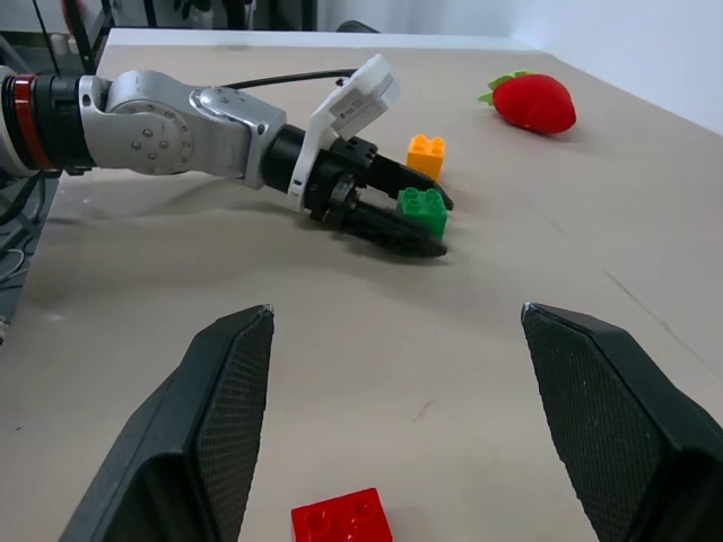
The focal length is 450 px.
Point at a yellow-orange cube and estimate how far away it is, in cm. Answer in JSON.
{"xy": [426, 156], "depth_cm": 36.7}
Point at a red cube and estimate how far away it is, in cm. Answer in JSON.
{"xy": [341, 521], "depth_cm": 14.5}
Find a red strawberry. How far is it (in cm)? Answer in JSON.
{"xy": [532, 103], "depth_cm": 48.9}
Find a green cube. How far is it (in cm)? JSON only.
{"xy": [421, 211], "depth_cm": 30.4}
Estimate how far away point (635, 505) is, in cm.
6.4
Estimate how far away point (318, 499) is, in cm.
18.2
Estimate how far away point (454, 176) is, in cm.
41.4
